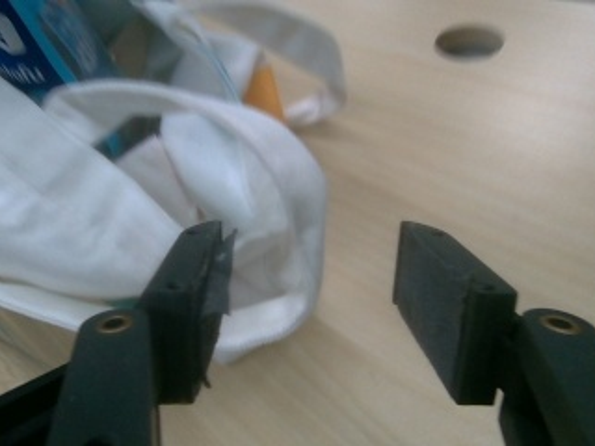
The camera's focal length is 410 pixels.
[request] camera to point 523,129 distance pls
Tell me briefly.
[reply] 25.2cm, roughly.
[request] camera to point 121,268 distance pls
Tell me briefly.
[reply] 16.1cm, roughly.
[request] camera to point 225,391 distance pls
Tell me briefly.
[reply] 19.2cm, roughly.
[request] camera to point 294,380 distance pls
Tell me briefly.
[reply] 19.0cm, roughly.
[request] camera to point 238,400 distance pls
Tell me briefly.
[reply] 18.8cm, roughly.
